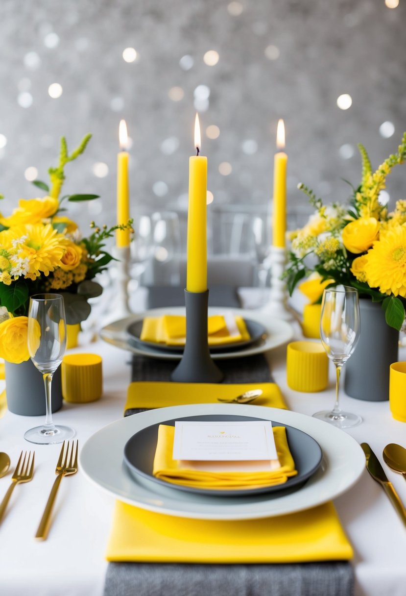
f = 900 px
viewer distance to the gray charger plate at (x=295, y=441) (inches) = 39.3
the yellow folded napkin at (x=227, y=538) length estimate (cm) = 23.0
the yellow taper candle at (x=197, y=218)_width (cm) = 2.5
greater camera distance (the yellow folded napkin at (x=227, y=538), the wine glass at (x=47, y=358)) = wine glass
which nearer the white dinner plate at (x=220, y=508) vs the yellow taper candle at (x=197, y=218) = white dinner plate
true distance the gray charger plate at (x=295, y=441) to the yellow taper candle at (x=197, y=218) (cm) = 38.6
